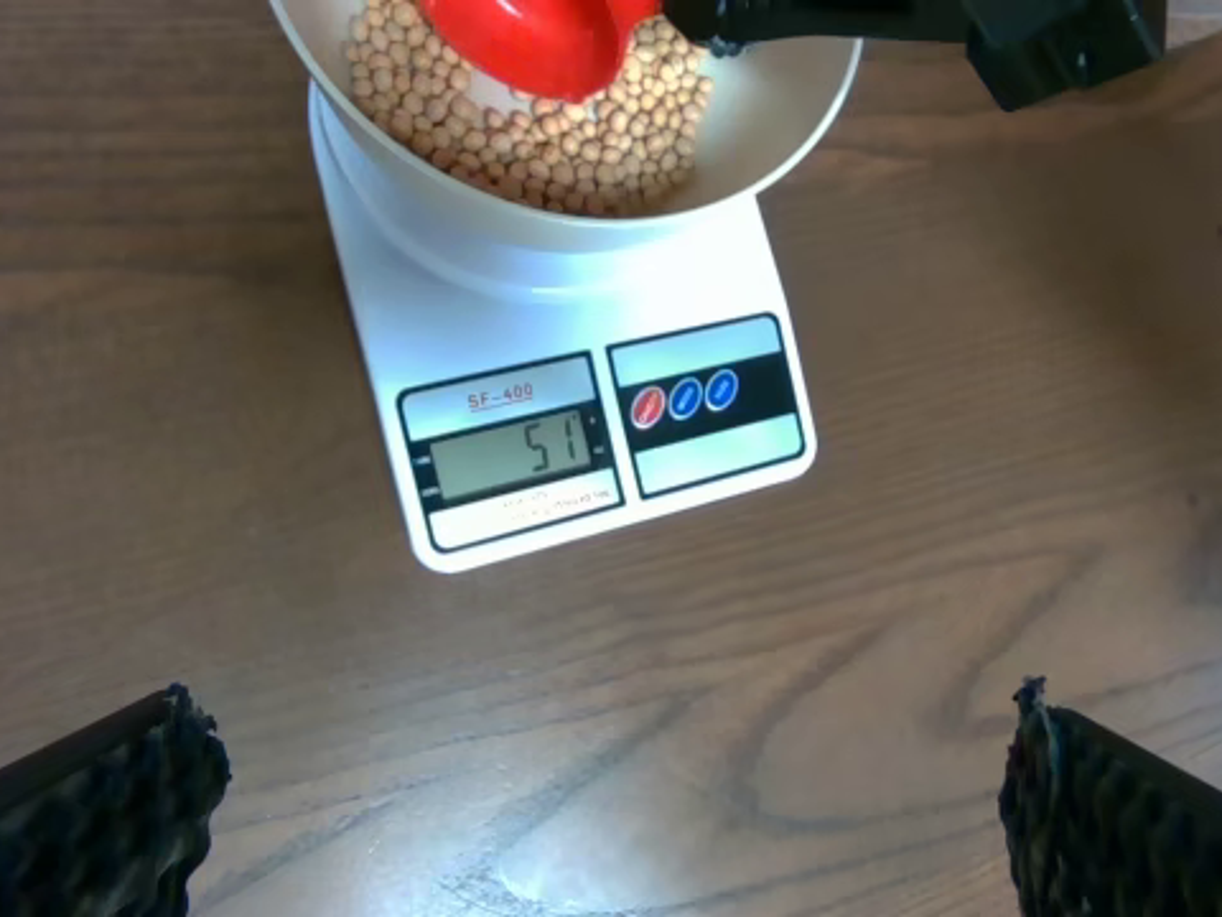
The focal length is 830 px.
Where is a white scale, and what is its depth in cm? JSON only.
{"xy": [589, 383], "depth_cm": 28.6}
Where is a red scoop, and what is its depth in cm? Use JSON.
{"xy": [548, 47], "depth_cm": 23.9}
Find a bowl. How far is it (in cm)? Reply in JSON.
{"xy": [785, 80], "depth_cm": 24.9}
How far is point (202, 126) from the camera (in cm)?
28.3
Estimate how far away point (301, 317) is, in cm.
28.3
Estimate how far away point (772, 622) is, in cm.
31.3
